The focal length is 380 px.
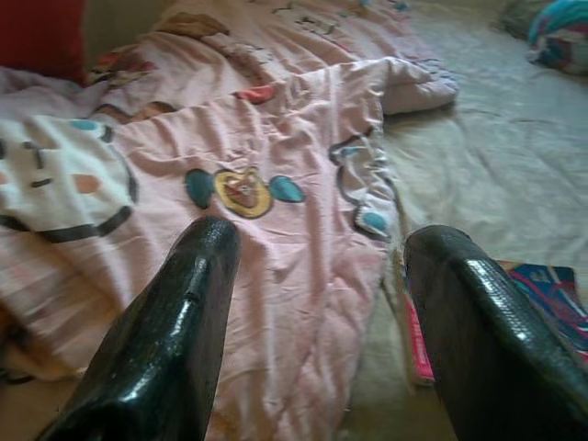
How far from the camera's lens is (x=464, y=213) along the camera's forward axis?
507mm

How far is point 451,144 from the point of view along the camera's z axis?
642 mm

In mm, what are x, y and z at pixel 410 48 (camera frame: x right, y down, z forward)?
(298, -436, 934)

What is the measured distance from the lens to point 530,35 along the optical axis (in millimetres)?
1035

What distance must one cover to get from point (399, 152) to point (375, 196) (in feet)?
0.53

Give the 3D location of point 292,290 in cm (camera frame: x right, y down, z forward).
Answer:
(-0.1, 6.9, 35.7)

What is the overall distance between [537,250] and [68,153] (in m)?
0.55

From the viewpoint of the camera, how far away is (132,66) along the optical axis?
669mm

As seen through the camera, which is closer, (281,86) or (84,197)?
(84,197)

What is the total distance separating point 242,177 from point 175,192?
81mm

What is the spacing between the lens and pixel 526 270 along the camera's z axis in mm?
421

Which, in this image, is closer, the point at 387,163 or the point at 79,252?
the point at 79,252

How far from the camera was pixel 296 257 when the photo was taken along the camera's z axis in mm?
384

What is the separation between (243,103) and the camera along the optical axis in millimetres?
533

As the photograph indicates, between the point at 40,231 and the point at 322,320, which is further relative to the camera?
the point at 322,320

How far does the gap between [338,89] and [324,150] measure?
0.13m

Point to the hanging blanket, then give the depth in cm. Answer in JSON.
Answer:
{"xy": [275, 185], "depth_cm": 45.1}

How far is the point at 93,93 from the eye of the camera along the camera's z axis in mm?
615
